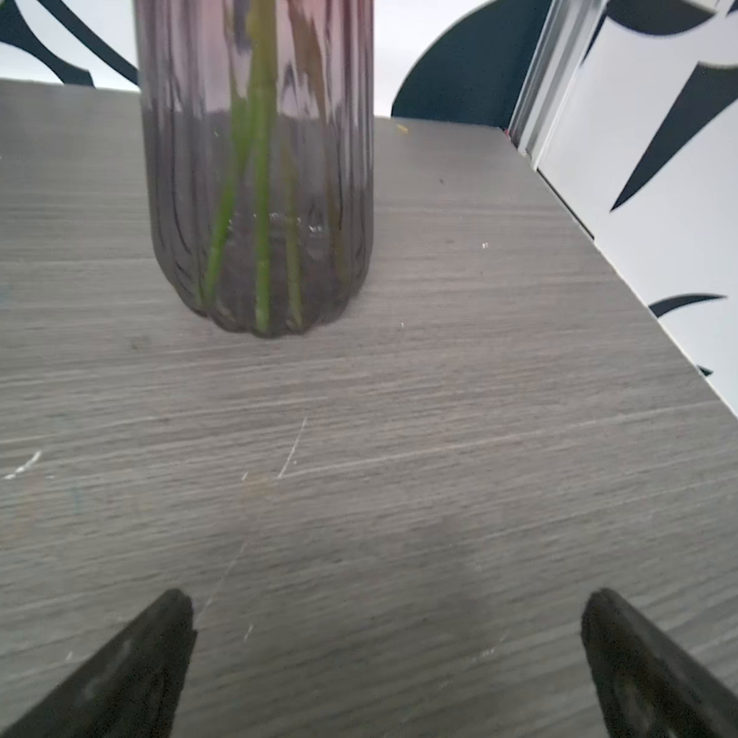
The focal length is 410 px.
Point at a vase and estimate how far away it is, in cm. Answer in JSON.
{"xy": [256, 72], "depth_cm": 14.3}
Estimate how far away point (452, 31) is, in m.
0.390
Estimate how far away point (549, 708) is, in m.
0.132
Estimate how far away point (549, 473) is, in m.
0.188
